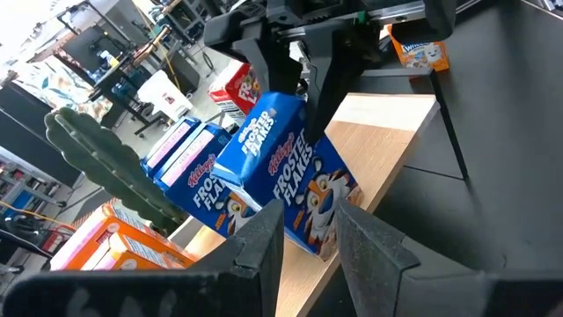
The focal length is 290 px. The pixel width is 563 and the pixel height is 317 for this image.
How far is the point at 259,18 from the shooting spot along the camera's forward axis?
212 mm

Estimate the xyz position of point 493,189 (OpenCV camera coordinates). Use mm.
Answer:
(251, 34, 339)

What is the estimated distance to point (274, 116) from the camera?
0.182 meters

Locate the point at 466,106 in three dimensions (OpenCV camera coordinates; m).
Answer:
(0.282, -0.083, 0.436)

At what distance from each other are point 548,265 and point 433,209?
119mm

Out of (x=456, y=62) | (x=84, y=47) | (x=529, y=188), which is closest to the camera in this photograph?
(x=529, y=188)

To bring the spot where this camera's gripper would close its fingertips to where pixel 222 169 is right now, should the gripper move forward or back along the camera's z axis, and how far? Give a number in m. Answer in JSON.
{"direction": "forward", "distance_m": 0.067}

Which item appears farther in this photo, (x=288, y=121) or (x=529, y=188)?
(x=529, y=188)

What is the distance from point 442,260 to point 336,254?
0.613 ft

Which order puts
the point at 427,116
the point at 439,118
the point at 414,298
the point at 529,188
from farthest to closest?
the point at 439,118
the point at 529,188
the point at 427,116
the point at 414,298

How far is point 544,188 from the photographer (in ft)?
1.016

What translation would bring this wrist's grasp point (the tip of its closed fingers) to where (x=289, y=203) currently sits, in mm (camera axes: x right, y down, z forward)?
(-6, 10, 86)

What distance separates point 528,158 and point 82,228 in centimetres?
49.3

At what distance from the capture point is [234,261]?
0.202ft

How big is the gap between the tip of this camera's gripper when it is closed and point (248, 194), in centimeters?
6.8

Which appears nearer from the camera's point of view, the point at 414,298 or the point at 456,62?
the point at 414,298

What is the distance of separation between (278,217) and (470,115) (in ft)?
1.459

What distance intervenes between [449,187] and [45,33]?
540.1 centimetres

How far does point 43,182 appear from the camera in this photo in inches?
162.16

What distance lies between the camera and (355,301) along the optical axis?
0.085m

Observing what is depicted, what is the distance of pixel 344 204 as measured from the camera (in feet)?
0.325

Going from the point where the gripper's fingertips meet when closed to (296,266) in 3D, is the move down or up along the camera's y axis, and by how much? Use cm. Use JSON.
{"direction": "down", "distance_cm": 7.5}

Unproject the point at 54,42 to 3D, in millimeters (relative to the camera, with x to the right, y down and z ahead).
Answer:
(-3300, -1698, 4046)

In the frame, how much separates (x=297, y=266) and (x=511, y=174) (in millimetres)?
285

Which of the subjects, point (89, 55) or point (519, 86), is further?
point (89, 55)

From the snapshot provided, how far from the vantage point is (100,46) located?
360.3cm

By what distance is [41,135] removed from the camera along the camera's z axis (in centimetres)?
411.9
